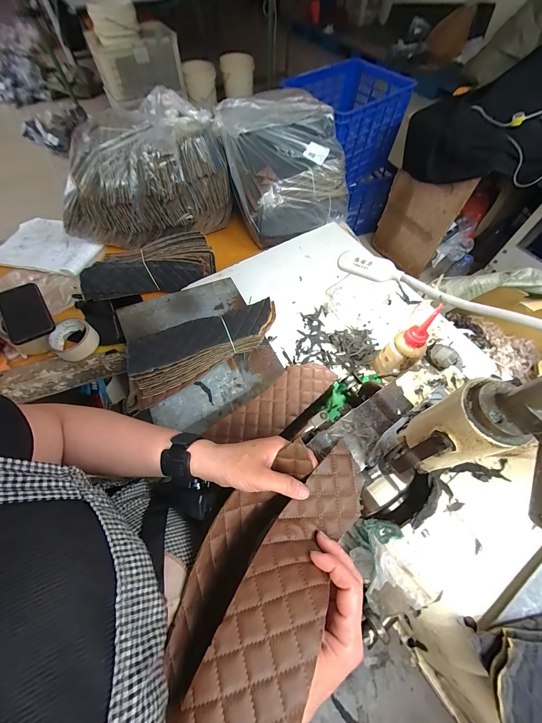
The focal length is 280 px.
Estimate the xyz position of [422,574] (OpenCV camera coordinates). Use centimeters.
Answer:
(15.2, 21.5, 28.0)

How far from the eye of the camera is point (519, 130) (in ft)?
3.694

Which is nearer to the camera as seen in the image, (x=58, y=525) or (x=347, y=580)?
(x=58, y=525)

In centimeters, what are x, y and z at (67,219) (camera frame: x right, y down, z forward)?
(-48.8, -34.0, 66.6)

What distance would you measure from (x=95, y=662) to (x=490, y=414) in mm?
278

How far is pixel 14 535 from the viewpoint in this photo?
172mm

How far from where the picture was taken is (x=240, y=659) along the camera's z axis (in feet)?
0.696

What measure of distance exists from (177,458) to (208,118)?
2.485 feet

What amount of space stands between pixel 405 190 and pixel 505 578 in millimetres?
1660

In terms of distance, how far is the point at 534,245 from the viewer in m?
1.503

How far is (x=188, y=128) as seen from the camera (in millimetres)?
629

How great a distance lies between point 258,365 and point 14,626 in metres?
0.428

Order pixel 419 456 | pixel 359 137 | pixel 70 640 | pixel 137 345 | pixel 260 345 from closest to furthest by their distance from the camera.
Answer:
pixel 70 640, pixel 419 456, pixel 137 345, pixel 260 345, pixel 359 137

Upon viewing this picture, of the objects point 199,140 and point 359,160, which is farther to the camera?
point 359,160

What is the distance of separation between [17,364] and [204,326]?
1.419 ft

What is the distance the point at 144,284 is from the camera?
654 millimetres

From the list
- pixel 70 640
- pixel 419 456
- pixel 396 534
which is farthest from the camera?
pixel 396 534

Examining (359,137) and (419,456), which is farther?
(359,137)

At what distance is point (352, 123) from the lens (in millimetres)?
1234

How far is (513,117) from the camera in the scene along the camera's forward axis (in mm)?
1155

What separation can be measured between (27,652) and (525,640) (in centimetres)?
36.1

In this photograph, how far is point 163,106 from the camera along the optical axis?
63.4 centimetres

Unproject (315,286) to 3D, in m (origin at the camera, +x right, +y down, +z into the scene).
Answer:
(0.102, -0.170, 0.635)
